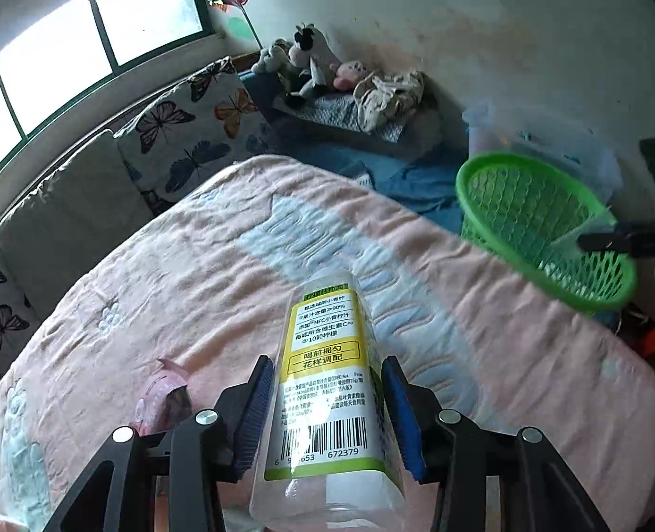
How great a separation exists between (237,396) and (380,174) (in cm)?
89.5

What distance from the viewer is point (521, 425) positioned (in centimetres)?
14.4

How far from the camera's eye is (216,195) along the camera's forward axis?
392 millimetres

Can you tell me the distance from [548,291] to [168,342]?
0.349 meters

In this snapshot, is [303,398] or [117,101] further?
[117,101]

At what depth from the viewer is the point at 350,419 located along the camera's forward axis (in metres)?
0.085

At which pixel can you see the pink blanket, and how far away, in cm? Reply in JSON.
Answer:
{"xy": [185, 276], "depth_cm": 28.8}

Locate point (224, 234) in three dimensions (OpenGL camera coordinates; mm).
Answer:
(-119, 39, -324)

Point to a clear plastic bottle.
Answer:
(326,394)

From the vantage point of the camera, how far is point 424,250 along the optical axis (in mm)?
259

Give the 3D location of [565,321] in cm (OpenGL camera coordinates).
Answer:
(20.4, -4.2, -18.3)

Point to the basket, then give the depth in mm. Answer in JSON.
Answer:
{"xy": [468, 177], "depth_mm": 316}

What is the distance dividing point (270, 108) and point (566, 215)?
1184 mm

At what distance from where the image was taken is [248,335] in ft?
0.750

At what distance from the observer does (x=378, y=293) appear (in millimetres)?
239

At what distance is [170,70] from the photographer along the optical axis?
126.0 centimetres

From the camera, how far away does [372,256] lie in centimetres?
26.6

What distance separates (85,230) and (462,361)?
1.035 metres

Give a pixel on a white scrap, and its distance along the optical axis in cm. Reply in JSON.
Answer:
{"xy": [241, 528], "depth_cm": 12.4}

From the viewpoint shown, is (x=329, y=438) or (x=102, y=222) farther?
(x=102, y=222)

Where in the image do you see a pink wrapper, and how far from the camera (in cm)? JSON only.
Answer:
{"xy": [161, 398], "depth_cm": 15.0}

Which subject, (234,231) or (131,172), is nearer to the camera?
(234,231)
